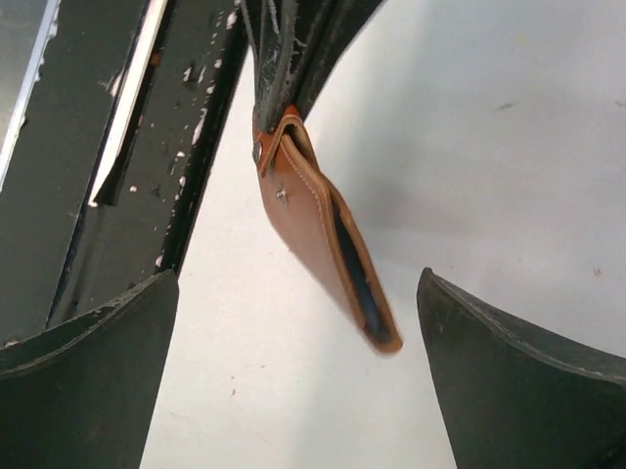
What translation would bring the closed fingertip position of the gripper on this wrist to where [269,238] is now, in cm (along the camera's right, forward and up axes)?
(-2.2, 11.9, 1.4)

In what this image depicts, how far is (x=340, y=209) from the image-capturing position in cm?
12.8

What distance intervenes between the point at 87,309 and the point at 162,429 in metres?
0.091

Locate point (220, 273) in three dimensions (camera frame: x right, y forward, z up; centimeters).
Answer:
(-5.9, 26.9, -2.5)

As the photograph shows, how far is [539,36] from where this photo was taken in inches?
10.50

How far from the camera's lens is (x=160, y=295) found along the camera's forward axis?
12.6cm

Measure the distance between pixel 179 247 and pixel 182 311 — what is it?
4.1 centimetres

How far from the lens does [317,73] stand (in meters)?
0.145

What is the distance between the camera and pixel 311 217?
0.455ft

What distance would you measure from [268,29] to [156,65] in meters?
0.163

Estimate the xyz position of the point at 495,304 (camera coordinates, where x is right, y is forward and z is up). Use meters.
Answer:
(0.111, 0.260, -0.043)

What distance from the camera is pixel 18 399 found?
6.3 centimetres

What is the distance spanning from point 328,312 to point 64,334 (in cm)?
18.8

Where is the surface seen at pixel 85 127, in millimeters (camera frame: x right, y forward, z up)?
(-149, 271, 70)

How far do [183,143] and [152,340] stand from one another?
0.595 feet

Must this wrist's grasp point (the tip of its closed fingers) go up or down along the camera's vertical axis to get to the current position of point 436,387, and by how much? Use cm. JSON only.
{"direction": "down", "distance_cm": 3.0}

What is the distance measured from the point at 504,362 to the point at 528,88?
234 mm

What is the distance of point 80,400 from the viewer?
0.265ft

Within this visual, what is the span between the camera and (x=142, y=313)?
0.112 metres

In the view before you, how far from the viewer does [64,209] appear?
269 mm

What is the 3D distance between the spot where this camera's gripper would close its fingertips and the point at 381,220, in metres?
0.129

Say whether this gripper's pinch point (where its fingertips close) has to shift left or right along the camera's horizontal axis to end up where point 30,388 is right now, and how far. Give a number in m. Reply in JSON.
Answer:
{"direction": "left", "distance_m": 0.039}
